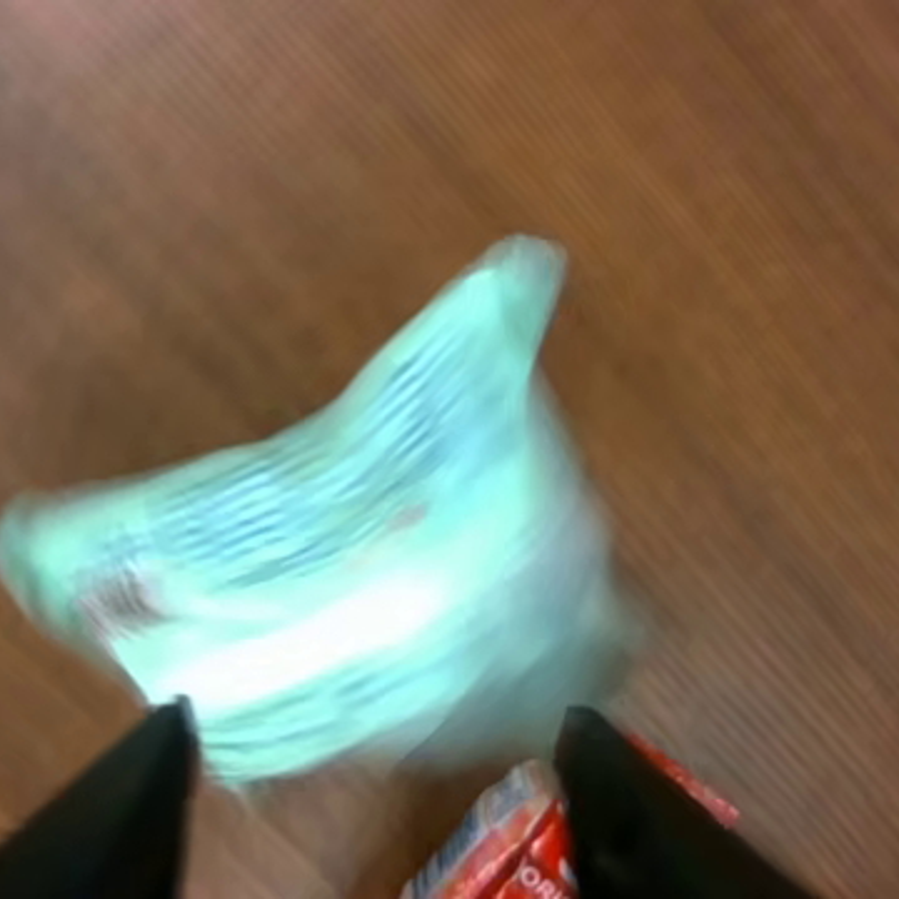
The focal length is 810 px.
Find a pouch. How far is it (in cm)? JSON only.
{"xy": [323, 563], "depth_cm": 17.6}
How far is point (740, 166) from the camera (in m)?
0.173
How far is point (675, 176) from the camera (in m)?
0.173
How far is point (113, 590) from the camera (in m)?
0.186
